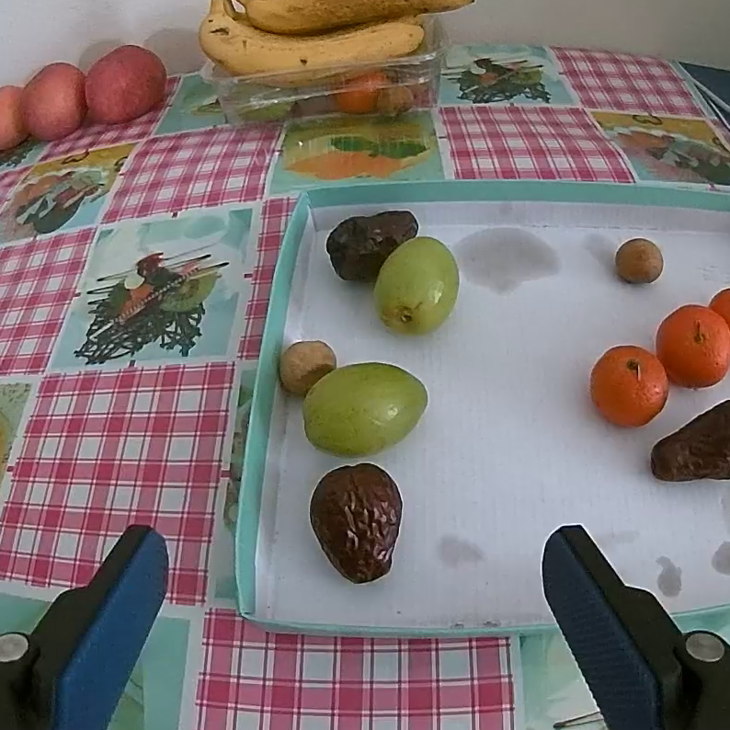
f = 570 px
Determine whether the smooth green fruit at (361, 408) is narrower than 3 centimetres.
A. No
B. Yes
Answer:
A. No
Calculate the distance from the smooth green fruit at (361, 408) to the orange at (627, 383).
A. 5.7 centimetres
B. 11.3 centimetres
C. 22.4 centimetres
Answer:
B. 11.3 centimetres
